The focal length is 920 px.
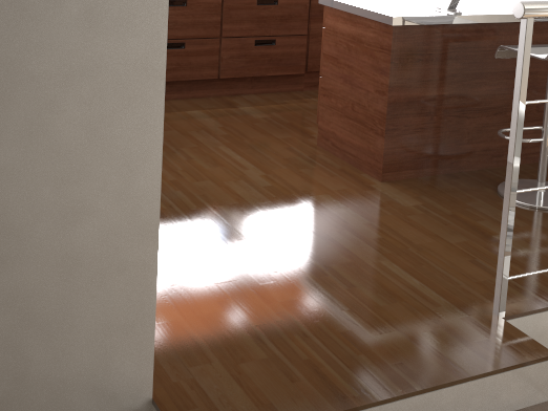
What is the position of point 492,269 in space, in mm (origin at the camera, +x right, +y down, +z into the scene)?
(810, 233, 3504)

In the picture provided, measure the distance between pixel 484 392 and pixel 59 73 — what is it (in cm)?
155

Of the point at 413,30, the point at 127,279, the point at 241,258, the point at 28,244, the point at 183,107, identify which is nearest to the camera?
the point at 28,244

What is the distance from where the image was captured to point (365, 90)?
14.4ft

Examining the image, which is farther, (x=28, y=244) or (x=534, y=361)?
(x=534, y=361)

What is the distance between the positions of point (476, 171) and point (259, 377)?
2.23 meters

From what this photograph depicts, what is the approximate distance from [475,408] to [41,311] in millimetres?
1287

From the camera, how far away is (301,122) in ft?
17.4

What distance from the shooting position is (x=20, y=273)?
7.62ft

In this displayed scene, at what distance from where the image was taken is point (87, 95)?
2.24 metres

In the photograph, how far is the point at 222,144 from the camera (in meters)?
4.81

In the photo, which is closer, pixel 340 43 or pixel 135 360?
pixel 135 360

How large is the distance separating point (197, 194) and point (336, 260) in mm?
845

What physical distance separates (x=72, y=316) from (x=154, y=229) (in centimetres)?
29

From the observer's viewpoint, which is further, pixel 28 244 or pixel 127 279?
pixel 127 279

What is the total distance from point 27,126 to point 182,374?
35.4 inches

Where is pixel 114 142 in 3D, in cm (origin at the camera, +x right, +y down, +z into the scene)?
(-39, -16, 232)

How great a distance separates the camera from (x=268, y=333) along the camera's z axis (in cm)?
297

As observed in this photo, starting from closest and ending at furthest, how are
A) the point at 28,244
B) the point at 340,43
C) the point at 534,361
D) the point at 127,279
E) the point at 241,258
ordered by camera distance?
the point at 28,244, the point at 127,279, the point at 534,361, the point at 241,258, the point at 340,43

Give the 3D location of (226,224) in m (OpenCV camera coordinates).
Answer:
(-0.19, 0.07, 3.78)

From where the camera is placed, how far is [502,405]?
2898 millimetres

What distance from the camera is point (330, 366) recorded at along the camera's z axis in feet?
9.23

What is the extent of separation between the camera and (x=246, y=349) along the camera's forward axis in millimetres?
2879
